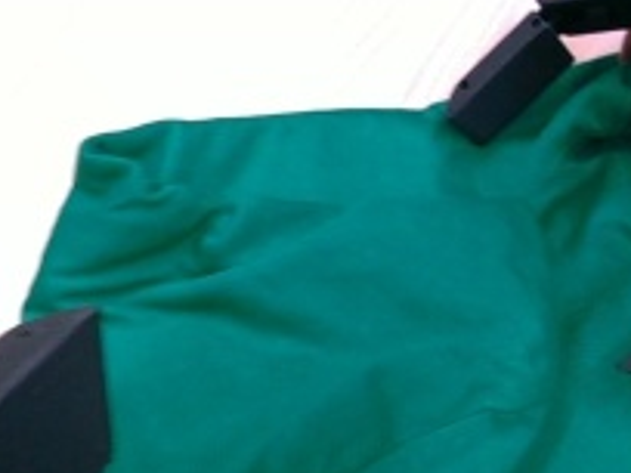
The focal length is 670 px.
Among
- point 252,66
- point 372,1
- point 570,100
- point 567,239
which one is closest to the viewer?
point 567,239

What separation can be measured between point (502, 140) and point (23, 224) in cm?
15.2

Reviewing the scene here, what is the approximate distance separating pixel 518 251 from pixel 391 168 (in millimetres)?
54

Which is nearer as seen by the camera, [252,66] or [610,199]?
[610,199]

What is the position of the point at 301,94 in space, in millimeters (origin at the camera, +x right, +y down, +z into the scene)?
(-5, -50, 245)

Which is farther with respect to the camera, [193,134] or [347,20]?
[347,20]

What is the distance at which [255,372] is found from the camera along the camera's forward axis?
14.9 centimetres

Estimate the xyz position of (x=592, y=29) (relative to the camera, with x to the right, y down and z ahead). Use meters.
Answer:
(0.079, -0.059, 0.193)

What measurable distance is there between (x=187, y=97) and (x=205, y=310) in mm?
107

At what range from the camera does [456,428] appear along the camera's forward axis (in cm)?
14.0

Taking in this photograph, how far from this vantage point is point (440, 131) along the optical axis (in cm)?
21.8

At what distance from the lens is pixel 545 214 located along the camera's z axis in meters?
0.192

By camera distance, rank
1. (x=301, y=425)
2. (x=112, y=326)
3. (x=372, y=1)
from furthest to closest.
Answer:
1. (x=372, y=1)
2. (x=112, y=326)
3. (x=301, y=425)

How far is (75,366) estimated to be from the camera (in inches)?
3.34

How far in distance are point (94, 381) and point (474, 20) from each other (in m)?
0.228

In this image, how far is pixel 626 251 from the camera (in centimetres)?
18.8

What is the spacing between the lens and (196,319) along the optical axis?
0.535 ft

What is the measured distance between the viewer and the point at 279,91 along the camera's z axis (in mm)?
246

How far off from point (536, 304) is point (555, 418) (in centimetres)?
2.8

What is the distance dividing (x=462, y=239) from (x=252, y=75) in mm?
119

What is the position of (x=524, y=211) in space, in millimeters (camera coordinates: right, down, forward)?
(58, -7, 184)

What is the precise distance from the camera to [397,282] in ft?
0.530

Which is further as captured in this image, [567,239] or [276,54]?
[276,54]
